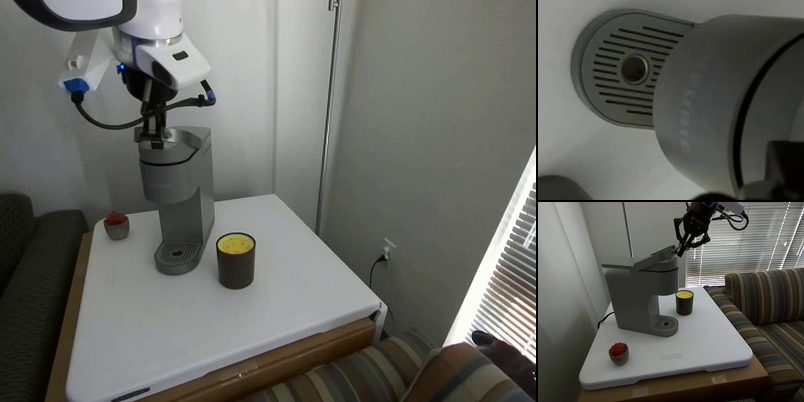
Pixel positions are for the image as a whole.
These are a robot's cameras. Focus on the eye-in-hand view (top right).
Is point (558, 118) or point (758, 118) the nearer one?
point (758, 118)
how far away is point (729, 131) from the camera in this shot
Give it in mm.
roughly 216 mm
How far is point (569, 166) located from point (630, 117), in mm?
roughly 77 mm
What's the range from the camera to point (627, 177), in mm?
roughly 509 mm
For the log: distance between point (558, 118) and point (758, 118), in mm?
roughly 298 mm
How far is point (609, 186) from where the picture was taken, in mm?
roughly 502 mm
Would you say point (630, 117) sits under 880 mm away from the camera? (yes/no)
yes
